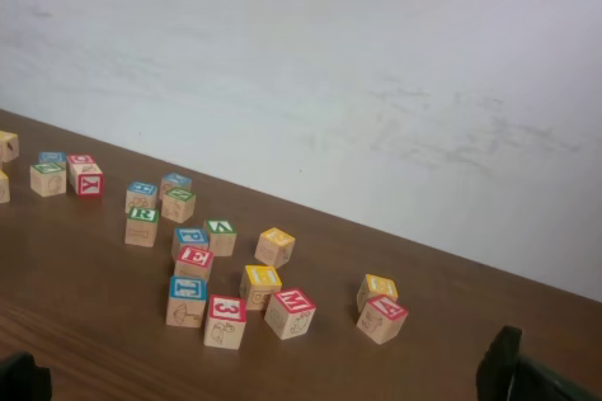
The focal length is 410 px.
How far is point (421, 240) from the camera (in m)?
0.607
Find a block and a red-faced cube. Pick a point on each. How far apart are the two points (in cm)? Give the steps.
Block: pixel (226, 316), depth ≈ 33.0 cm
Red-faced cube: pixel (291, 308), depth ≈ 35.6 cm
Difference in the image plane ≈ 5.5 cm
Depth difference = 35.6 - 33.0 = 2.6 cm
Straight-line distance = sqrt(difference in the image plane^2 + depth difference^2) = sqrt(5.5^2 + 2.6^2) = 6.1 cm
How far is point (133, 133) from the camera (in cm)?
66.9
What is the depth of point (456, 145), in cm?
54.2
